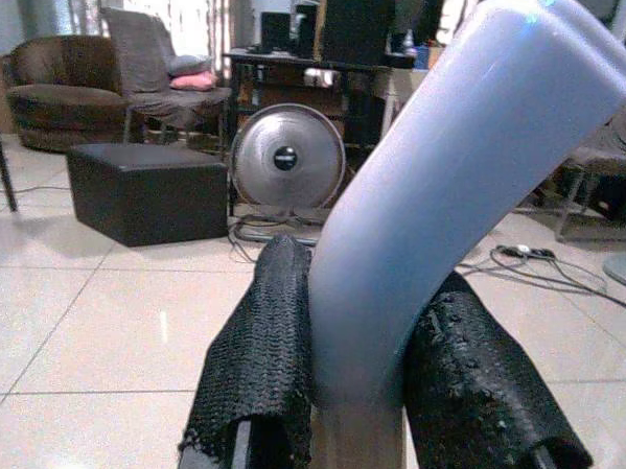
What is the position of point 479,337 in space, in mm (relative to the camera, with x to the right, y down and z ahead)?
(25, 16, 64)

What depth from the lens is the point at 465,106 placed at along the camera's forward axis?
0.199 feet

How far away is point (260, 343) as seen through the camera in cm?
6.0

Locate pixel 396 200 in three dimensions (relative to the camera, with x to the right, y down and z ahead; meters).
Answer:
(0.013, -0.005, 0.065)

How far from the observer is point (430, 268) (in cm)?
6.5

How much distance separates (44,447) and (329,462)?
88.8 cm

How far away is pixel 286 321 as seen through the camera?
2.57 inches

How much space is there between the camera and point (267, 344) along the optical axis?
0.060m

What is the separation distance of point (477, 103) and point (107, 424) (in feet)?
3.056

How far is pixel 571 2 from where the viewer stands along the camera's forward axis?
61 mm

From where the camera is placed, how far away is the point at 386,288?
6.6 cm

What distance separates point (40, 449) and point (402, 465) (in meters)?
0.892

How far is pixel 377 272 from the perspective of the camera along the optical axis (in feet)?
0.215

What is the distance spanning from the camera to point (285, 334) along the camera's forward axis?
6.3 cm

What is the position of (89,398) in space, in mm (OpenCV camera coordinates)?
(-451, 331, 851)

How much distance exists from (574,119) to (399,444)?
6.7 centimetres

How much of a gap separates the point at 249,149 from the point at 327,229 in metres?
1.463
